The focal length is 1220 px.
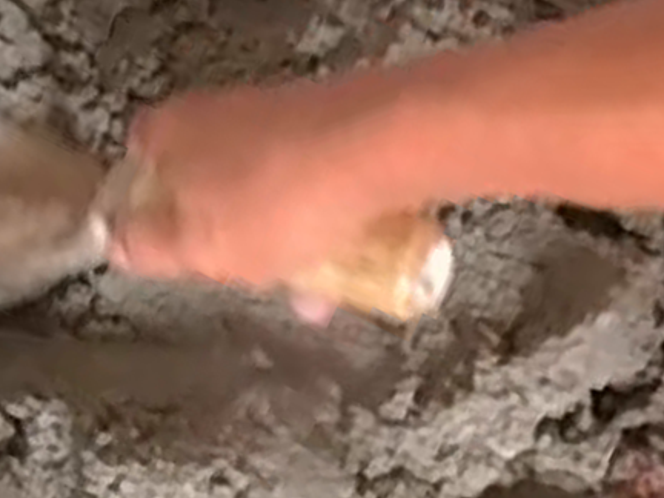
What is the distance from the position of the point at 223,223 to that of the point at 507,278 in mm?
158

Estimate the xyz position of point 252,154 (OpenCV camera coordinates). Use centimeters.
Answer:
(-2.4, -2.8, 36.3)

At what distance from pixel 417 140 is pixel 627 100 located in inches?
2.37

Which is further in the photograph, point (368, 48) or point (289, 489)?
point (368, 48)

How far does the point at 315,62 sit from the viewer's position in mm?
517

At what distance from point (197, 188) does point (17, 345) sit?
0.483 ft

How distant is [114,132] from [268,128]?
0.179m

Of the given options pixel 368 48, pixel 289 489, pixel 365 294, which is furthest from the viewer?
pixel 368 48

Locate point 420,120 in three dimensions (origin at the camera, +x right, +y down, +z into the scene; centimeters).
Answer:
(2.3, -3.4, 33.2)

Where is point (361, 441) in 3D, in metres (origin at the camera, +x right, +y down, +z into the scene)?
(0.011, 0.074, 0.466)

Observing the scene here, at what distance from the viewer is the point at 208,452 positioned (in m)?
0.431

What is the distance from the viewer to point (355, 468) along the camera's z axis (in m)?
0.462

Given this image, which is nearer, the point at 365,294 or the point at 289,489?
the point at 365,294

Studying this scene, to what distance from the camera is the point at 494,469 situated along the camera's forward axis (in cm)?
48.3

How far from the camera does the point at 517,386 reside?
1.566ft

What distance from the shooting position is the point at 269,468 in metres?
0.438

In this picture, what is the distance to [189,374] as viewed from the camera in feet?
1.537

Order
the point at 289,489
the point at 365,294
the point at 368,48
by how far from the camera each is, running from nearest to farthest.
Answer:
the point at 365,294 → the point at 289,489 → the point at 368,48

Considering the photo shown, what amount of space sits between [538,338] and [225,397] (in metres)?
0.124

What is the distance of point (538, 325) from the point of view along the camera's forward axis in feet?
1.571

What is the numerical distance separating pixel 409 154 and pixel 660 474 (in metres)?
0.227

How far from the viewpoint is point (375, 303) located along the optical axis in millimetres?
390
